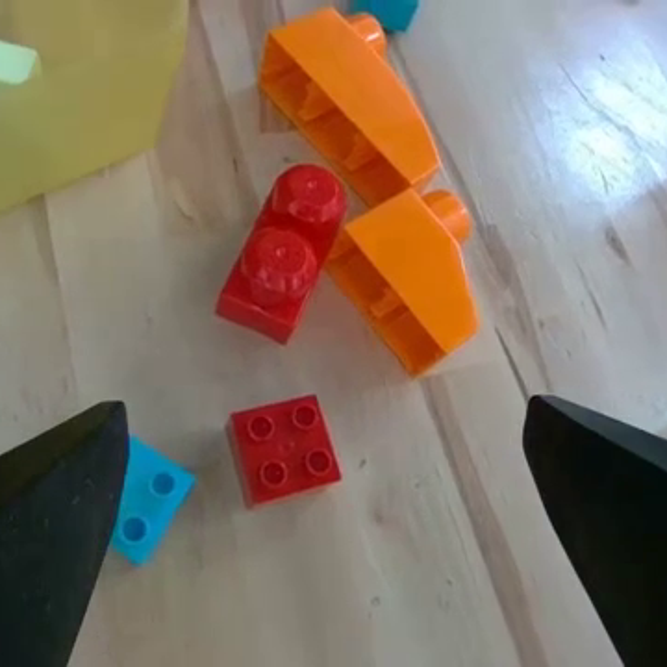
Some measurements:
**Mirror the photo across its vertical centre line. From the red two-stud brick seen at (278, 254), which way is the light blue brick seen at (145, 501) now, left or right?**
right

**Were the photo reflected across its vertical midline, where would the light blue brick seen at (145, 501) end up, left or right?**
right

